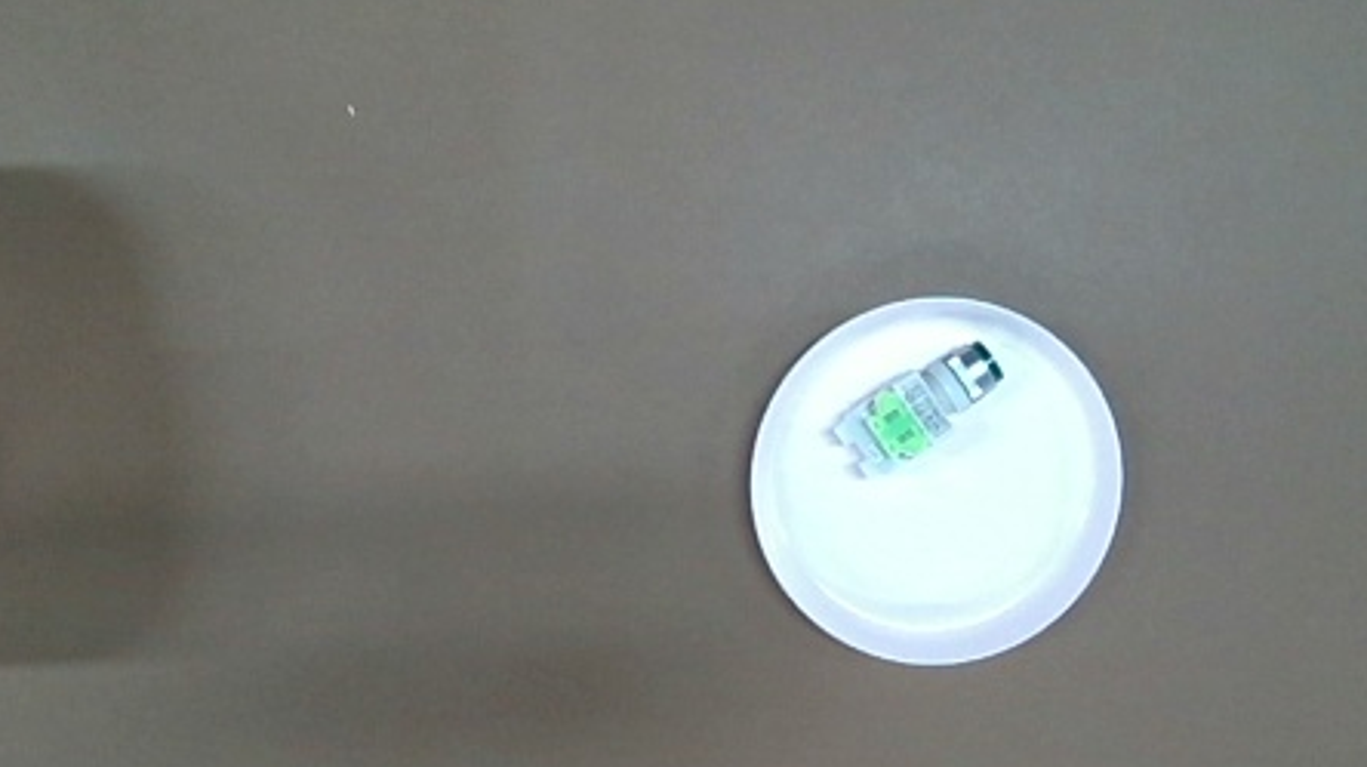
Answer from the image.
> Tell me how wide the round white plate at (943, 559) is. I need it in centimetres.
The round white plate at (943, 559): about 18.3 centimetres.
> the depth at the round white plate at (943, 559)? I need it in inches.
The depth is 24.0 inches.
